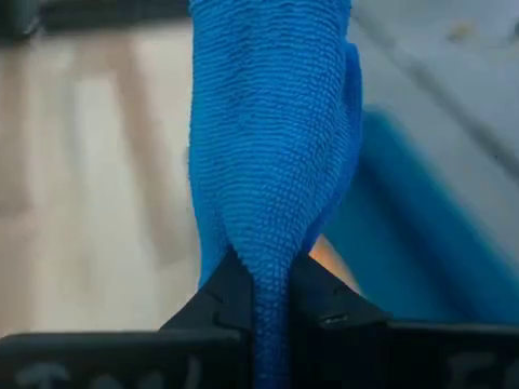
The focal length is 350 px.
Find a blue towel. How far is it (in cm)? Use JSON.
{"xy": [277, 131], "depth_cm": 9.3}
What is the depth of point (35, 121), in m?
0.36
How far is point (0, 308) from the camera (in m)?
0.25
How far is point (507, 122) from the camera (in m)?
1.40
